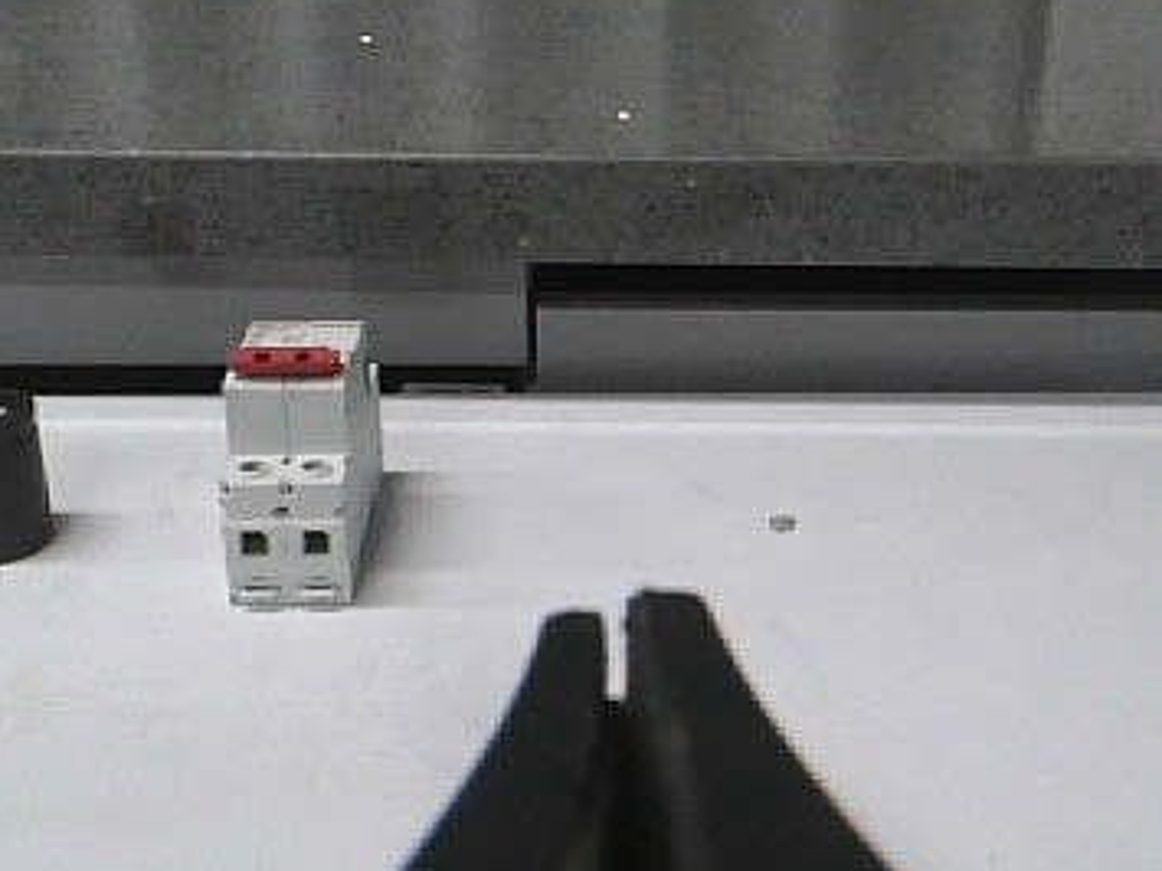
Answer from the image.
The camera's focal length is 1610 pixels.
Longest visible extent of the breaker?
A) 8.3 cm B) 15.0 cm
A
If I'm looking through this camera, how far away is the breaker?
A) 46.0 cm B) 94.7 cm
A
